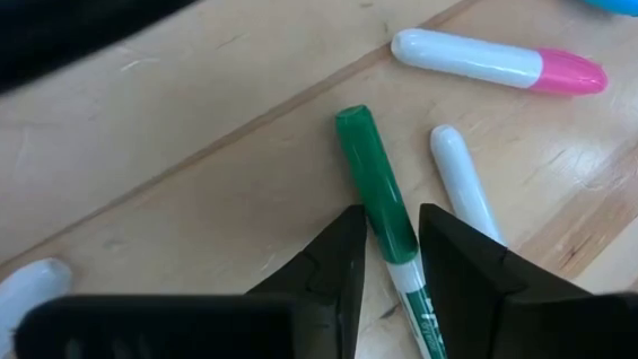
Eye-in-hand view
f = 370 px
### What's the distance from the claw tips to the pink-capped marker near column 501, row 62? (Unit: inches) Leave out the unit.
2.3

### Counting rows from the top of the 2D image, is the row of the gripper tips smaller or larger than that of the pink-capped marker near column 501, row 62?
Larger

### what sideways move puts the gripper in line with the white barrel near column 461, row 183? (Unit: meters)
0.020 right

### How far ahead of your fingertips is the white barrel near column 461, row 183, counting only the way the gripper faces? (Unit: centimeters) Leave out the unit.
0.6

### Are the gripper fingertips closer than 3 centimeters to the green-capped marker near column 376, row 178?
Yes

